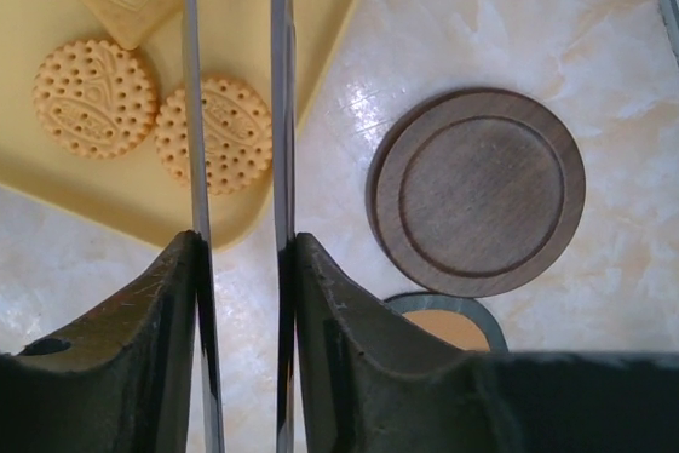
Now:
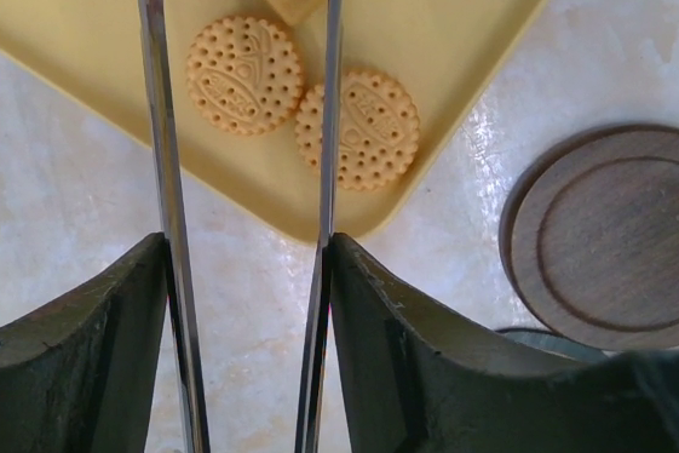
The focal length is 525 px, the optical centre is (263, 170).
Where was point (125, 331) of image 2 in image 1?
on the gripper
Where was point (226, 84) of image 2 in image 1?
[78, 110]
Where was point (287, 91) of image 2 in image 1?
[140, 108]
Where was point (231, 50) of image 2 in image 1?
[77, 75]
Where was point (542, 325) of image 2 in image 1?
[420, 286]
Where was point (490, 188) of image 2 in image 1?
[349, 169]
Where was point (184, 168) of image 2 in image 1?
[54, 204]
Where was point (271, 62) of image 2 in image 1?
[119, 81]
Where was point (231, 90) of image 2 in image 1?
[84, 115]
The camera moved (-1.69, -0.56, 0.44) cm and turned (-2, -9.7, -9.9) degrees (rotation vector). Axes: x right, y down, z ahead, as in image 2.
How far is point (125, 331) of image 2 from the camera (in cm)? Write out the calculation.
In image 1: it moves with the camera, so can't triangulate
Estimated depth ≈ 9.6 cm
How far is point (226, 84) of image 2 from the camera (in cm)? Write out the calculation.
In image 1: (78, 110)
Lens distortion: small
Without the rotation = (78, 110) rotated by (2, 9.7, 9.9) degrees = (186, 72)
Shift in x = 186 - 226 = -40 px
Pixels from centre = 186 - 263 = -77 px
Depth = (focal length · move right - pixels from centre · move ahead) / shift = (525 · (-1.69) - (-77) · 0.44) / (-40) = (-887.25 - (-33.88)) / (-40) = -853.37 / (-40) = 21.3 cm
